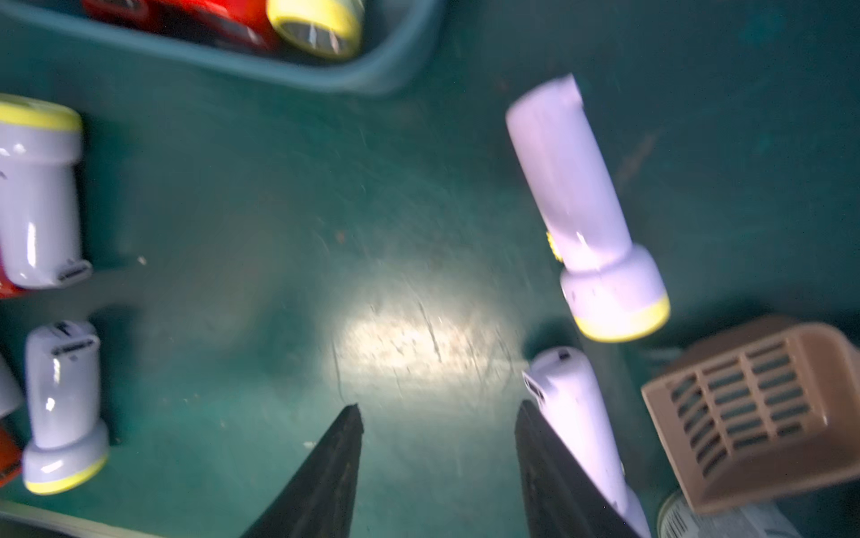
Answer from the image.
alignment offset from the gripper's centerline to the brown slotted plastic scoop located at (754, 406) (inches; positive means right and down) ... 7.6, 2.7
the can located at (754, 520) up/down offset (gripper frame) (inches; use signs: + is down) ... 4.5
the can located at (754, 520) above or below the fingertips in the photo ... below
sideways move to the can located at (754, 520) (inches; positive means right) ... 7.2
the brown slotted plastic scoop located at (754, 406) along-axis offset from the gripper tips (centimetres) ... 6.7
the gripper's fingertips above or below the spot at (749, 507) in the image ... above
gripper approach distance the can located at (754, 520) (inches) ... 1.3
